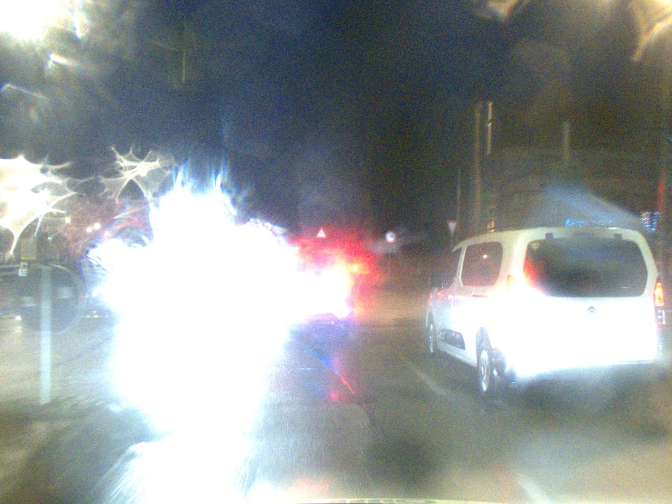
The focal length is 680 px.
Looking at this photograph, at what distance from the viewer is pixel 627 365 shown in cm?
624

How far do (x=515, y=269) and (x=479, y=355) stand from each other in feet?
5.59

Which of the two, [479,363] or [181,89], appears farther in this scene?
[181,89]

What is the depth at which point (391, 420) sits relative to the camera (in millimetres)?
6963

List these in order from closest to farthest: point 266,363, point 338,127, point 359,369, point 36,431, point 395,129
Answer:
1. point 36,431
2. point 359,369
3. point 266,363
4. point 395,129
5. point 338,127

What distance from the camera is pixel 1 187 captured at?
1122 inches

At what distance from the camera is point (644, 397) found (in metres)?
6.18

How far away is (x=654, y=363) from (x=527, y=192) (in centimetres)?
3246

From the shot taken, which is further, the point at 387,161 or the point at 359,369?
the point at 387,161

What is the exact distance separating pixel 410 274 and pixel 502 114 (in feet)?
53.2

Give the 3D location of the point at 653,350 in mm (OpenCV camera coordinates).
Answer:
(2647, 785, 5612)

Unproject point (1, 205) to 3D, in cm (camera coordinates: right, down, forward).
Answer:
(-1408, -186, 2882)

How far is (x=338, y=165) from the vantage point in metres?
38.5

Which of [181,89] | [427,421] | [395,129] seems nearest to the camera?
[427,421]

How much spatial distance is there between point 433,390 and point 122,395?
3848mm

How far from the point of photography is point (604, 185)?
1633 inches

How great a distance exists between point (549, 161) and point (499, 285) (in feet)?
125

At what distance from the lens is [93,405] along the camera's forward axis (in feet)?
24.2

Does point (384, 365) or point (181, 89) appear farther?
point (181, 89)

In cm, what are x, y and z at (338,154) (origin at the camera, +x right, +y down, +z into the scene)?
(19, -583, 4259)

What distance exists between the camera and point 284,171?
41.4 metres

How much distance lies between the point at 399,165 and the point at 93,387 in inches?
1131

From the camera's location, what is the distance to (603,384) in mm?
6226
